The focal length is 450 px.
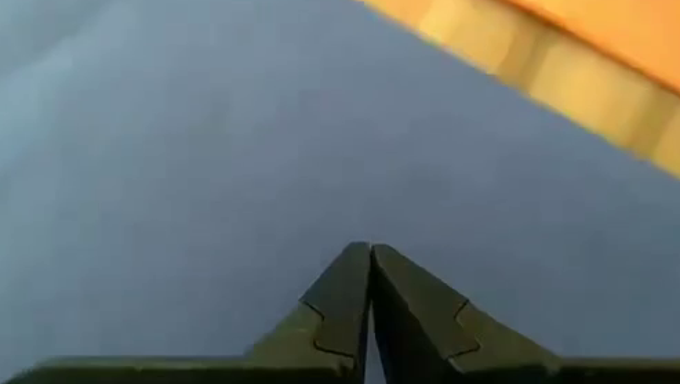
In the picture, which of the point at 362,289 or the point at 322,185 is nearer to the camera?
the point at 362,289

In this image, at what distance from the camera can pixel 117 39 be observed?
118 millimetres

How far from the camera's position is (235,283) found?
0.11 m

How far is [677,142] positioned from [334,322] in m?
0.13

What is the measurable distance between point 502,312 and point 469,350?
0.225ft

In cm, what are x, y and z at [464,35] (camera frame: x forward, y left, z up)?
(13.3, -3.7, 4.6)

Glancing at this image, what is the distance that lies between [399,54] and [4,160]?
10.9 cm

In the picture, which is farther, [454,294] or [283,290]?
[283,290]

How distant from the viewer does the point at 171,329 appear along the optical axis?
0.361 ft

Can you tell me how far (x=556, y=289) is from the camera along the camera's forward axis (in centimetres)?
12.4

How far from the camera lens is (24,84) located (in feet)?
0.37

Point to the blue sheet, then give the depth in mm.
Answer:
(155, 142), 116 mm

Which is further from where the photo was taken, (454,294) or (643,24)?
(643,24)

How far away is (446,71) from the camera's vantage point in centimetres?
12.9

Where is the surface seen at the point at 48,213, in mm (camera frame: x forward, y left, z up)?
(110, 74, -5)

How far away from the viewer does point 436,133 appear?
0.13 meters

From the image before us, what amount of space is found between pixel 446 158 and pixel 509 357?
2.93 inches

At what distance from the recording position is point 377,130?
12.4 centimetres
